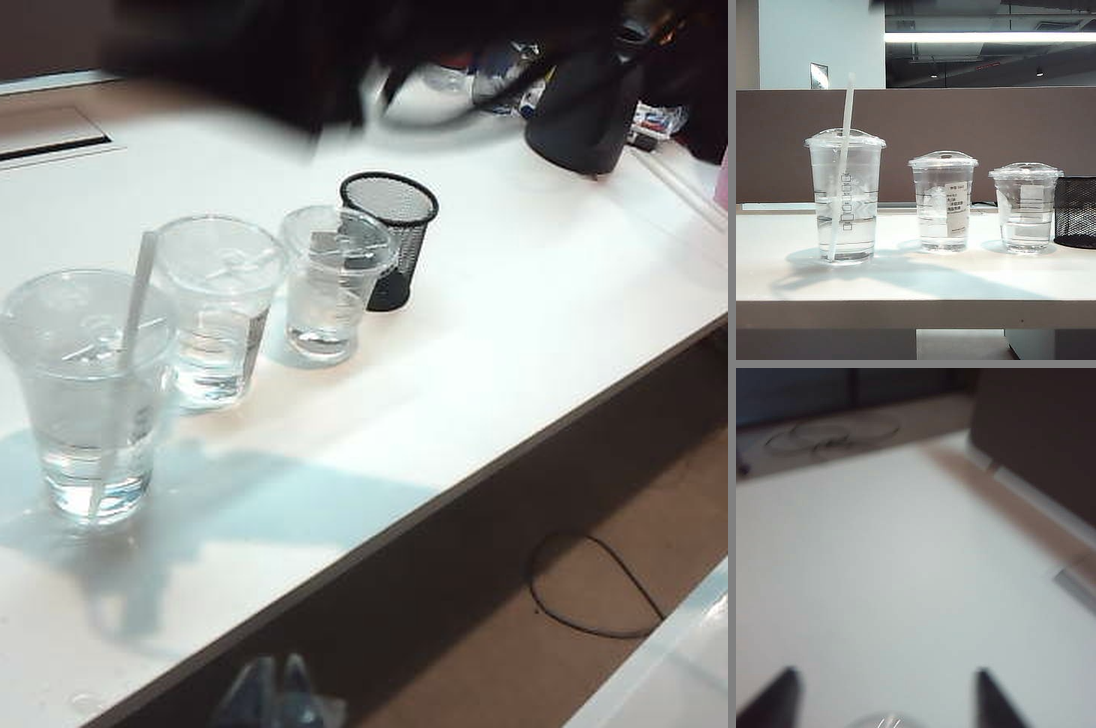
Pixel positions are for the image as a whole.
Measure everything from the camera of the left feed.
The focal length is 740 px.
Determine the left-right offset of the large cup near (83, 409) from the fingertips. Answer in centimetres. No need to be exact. 14 centimetres left
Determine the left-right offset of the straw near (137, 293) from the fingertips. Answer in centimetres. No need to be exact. 12 centimetres left
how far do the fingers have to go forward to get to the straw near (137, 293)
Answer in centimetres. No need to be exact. approx. 34 centimetres
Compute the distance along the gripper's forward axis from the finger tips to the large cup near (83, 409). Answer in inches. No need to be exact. approx. 12 inches
